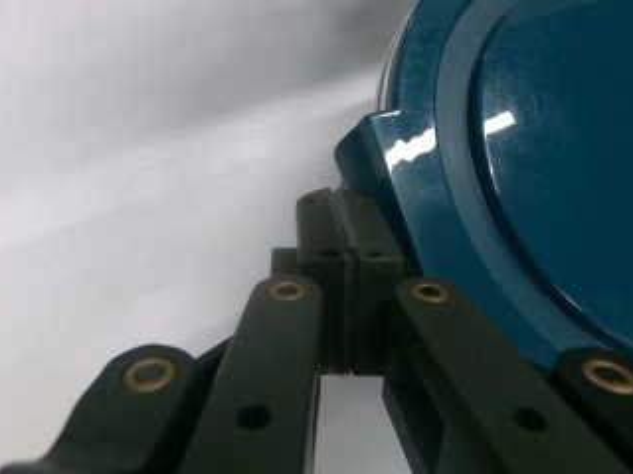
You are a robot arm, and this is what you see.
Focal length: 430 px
How far is the point at (418, 198) from where the picture was taken? Roughly is fine.
Answer: From the lens, the point at (418, 198) is about 4 inches away.
I'd like the distance from the camera to the point at (438, 295). Roughly is fine.
Answer: The point at (438, 295) sits 3 inches from the camera.
Say the depth of the point at (56, 174). Roughly is fine.
Answer: From the lens, the point at (56, 174) is about 6 inches away.
